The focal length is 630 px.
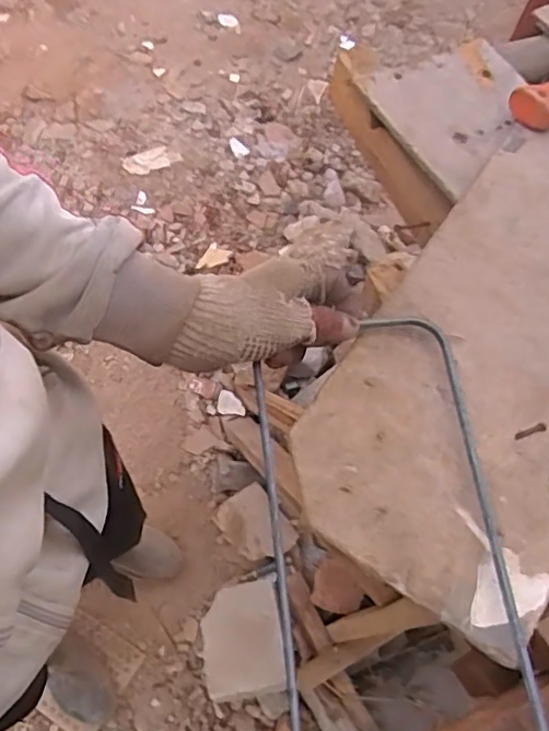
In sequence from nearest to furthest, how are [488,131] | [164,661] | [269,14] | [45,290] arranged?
[45,290]
[488,131]
[164,661]
[269,14]

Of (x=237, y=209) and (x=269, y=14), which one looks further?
(x=269, y=14)

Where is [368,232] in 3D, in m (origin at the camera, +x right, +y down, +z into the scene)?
(0.245, -0.346, 1.690)

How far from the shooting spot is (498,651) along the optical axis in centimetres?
38.5

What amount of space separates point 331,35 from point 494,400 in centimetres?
184.0

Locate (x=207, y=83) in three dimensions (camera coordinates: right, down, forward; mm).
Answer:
(-201, -824, 1900)

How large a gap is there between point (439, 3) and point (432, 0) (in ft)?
0.09

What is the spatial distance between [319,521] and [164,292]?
0.598ft

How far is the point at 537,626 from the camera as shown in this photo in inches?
15.57

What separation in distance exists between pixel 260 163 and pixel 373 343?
4.688ft

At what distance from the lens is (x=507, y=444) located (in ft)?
1.49

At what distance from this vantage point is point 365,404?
454 mm

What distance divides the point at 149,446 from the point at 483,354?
1081 mm

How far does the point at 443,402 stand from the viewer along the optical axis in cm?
46.1

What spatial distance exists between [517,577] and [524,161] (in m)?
0.36

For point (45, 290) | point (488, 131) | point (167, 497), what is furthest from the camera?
point (167, 497)

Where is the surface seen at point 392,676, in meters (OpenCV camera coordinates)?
(0.241, 0.646, 1.263)

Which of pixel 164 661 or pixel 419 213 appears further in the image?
pixel 164 661

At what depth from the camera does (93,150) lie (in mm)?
1786

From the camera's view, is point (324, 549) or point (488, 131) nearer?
point (488, 131)

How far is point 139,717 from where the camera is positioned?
1184mm

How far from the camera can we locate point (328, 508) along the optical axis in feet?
1.37

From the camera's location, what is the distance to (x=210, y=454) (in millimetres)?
1413
